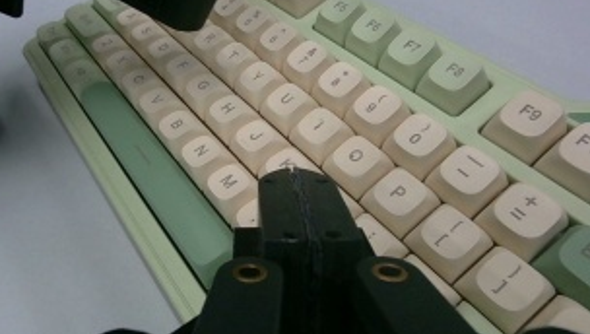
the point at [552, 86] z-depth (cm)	19.0
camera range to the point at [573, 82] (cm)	19.0
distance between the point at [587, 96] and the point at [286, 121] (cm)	12.6
